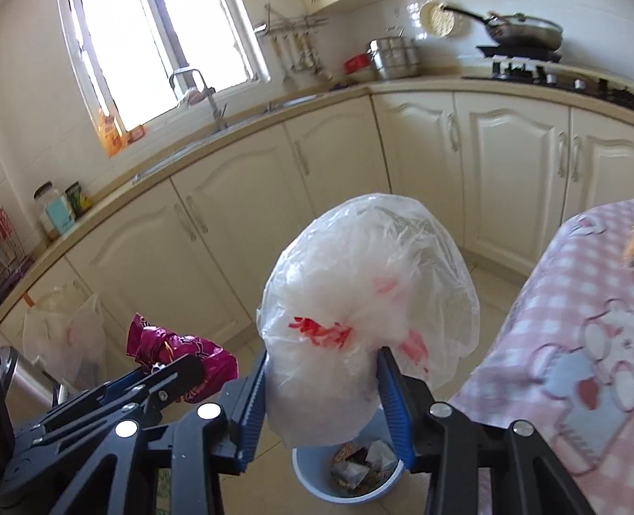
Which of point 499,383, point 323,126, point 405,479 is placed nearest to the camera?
point 499,383

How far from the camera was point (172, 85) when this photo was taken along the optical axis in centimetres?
95.3

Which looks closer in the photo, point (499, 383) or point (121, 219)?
point (499, 383)

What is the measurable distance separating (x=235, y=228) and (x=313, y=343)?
925 mm

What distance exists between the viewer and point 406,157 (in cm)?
114.4

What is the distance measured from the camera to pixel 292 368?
102 millimetres

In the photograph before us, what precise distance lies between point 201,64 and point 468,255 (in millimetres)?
1728

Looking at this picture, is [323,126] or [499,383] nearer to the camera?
[499,383]

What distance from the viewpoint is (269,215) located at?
1.034 metres

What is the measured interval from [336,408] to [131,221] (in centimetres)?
89.2

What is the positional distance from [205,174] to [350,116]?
0.618 m

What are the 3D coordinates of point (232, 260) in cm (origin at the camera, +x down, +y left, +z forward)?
(0.7, 30.4, 101.2)

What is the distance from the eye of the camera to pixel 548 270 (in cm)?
18.1

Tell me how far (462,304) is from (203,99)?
1.385m

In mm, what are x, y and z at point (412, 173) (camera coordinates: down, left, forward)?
(-374, -411, 1173)

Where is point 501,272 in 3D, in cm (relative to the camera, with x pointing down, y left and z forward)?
(4.8, -76.8, 102.5)

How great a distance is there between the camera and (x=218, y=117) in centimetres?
116.2

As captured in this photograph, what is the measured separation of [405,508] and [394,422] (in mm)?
755

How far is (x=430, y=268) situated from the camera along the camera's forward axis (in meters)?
0.122

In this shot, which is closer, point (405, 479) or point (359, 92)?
point (405, 479)

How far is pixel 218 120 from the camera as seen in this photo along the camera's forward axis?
116.8 cm

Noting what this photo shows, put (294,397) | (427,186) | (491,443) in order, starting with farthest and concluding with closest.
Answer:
(427,186) → (294,397) → (491,443)

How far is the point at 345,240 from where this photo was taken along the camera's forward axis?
11.8 centimetres
